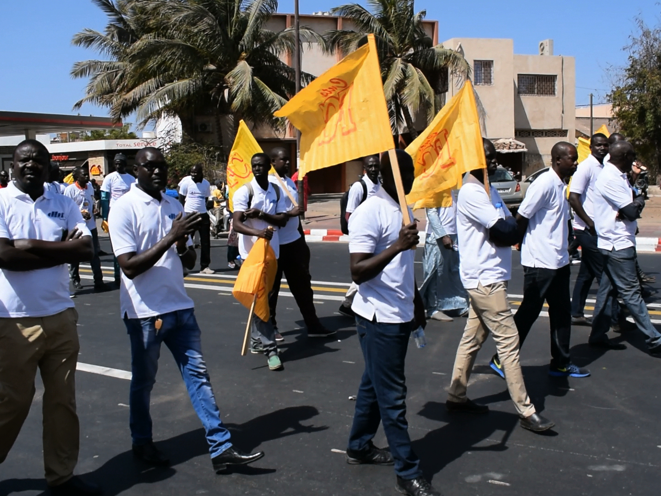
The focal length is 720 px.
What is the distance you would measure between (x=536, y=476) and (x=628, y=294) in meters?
2.77

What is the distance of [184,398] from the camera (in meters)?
5.48

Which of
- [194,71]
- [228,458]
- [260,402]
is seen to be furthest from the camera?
[194,71]

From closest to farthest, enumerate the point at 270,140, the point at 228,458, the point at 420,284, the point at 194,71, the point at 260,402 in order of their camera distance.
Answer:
the point at 228,458, the point at 260,402, the point at 420,284, the point at 194,71, the point at 270,140

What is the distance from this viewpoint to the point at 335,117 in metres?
4.21

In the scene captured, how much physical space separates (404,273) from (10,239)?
2.06 meters

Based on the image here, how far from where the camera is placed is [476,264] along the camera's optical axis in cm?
484

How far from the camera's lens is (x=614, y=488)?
385cm

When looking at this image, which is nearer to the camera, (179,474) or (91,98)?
(179,474)

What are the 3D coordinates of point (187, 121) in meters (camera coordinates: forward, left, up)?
(33.15, 6.61, 5.82)

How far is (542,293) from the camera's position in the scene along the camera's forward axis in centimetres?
549

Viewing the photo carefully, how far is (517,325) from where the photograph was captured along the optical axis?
5585 mm

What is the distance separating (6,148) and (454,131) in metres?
51.1

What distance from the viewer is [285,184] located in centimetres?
709

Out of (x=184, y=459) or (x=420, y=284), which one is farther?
(x=420, y=284)

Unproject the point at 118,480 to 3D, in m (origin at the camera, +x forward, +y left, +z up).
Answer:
(4.13, 1.22, -1.34)

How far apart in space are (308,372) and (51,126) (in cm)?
3387

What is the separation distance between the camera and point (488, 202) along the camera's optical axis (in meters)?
4.80

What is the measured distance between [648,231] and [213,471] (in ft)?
47.3

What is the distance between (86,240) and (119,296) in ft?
21.0

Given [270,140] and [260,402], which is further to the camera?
[270,140]

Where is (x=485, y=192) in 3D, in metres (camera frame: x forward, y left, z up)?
(4.86, -1.06, 0.38)

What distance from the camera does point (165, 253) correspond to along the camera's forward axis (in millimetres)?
4204
